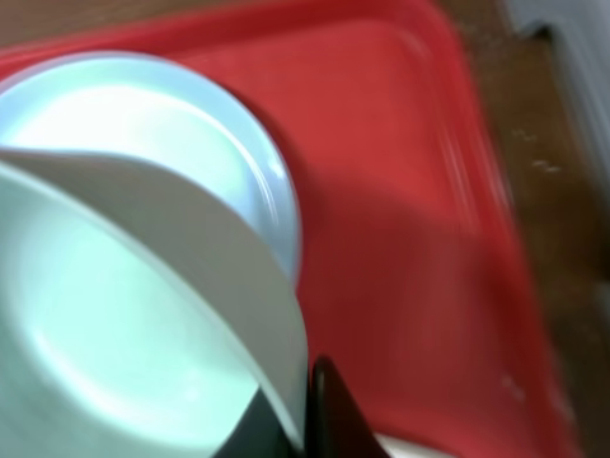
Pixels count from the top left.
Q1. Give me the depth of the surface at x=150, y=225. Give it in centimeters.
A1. 7.0 cm

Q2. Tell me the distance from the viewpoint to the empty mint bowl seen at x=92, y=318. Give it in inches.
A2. 4.9 in

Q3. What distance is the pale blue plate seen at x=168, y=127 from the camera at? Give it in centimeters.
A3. 22.2 cm

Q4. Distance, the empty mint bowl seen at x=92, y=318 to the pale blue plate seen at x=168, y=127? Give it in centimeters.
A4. 12.7 cm

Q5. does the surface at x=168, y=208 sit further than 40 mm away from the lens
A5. Yes

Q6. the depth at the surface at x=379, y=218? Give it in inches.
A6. 9.0 in

